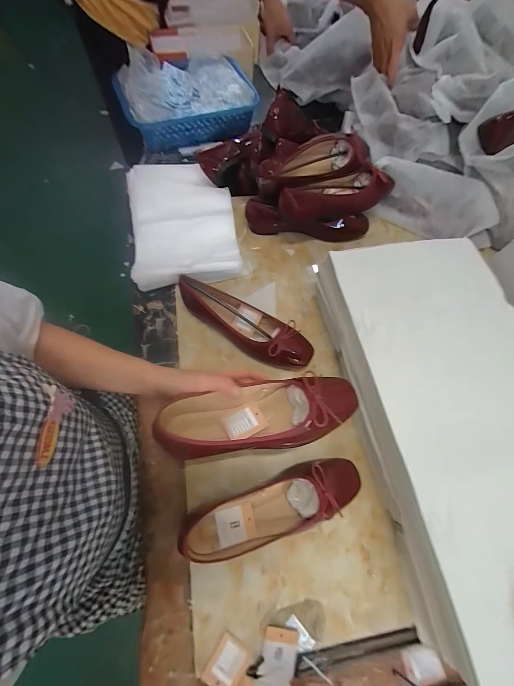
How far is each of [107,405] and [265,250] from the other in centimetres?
42.8

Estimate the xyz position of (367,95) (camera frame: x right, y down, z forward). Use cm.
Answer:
(26.3, -59.1, 66.2)

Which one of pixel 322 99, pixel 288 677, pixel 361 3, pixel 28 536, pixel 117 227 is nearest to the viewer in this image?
pixel 28 536

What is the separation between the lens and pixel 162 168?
63.7 cm

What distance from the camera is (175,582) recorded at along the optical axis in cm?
37.5

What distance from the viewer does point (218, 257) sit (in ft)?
1.65

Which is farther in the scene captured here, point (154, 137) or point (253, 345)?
point (154, 137)

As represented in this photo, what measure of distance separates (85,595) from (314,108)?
3.987 ft

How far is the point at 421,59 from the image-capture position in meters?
0.57

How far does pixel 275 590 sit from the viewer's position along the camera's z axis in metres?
0.37

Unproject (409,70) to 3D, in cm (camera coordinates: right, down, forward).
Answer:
(32.5, -57.9, 59.0)

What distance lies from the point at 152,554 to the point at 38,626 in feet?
0.62

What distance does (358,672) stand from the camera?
35.2 cm

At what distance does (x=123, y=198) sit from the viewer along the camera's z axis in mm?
2040

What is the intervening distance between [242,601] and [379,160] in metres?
0.83

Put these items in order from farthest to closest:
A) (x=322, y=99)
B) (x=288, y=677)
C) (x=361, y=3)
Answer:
1. (x=322, y=99)
2. (x=361, y=3)
3. (x=288, y=677)

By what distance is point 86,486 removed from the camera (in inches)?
11.26

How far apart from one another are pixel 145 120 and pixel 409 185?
0.62m

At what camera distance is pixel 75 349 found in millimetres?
363

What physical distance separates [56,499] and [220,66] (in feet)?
3.25

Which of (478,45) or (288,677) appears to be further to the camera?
(478,45)

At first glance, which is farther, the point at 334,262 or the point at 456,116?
the point at 456,116

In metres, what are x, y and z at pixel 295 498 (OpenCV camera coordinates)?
(0.055, 0.219, 0.392)
